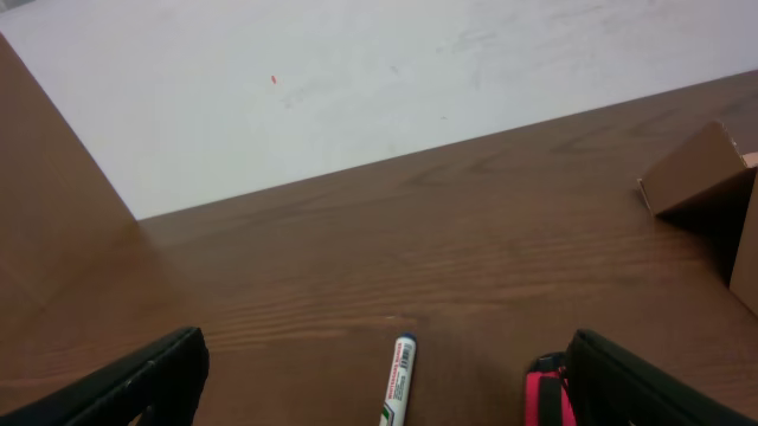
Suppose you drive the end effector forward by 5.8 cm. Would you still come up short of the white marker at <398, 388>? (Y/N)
Y
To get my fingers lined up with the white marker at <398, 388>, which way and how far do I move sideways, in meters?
Approximately 0.012 m right.
